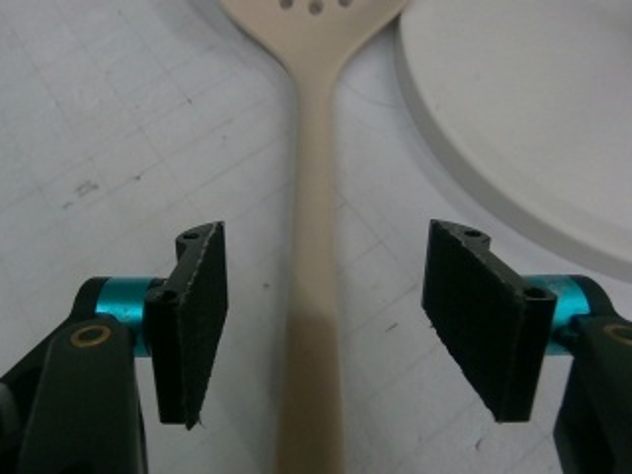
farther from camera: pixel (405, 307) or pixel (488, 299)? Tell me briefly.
Checking pixel (405, 307) against pixel (488, 299), the farther from the camera turns out to be pixel (405, 307).
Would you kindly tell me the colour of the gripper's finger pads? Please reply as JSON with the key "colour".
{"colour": "black"}
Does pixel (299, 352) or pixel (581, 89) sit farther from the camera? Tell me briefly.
From the camera's viewpoint, the farther of pixel (299, 352) and pixel (581, 89) is pixel (581, 89).
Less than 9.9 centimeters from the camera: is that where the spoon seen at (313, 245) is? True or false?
False
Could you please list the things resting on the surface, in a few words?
A utensil with holes, a round white object
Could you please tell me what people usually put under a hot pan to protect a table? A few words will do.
A trivet or heatproof mat
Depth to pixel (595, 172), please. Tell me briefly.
The distance between the lens and pixel (595, 172) is 15.4 centimeters.
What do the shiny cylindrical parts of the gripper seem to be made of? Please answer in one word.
Metal
